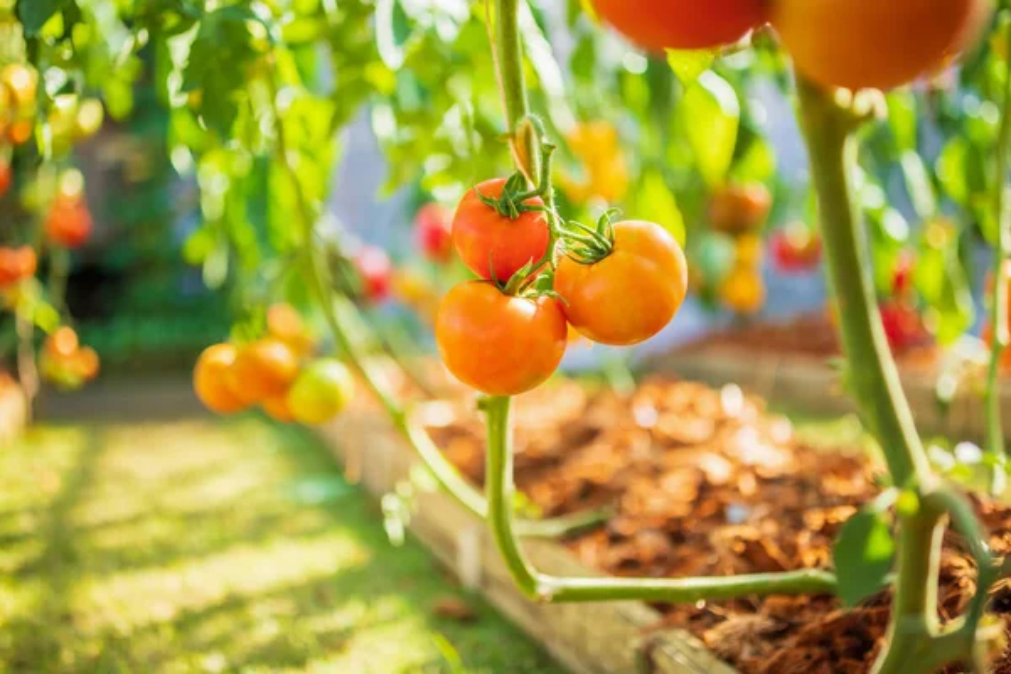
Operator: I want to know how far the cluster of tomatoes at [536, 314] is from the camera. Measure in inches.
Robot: 25.2 inches.
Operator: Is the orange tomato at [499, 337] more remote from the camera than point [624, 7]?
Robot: Yes.
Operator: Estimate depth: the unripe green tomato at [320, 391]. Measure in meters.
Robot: 0.986 meters.
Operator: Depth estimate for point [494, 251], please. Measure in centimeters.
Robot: 64.4 centimeters.
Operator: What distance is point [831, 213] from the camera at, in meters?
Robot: 0.624 meters.
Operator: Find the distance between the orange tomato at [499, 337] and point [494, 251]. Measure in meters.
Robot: 0.044 meters.
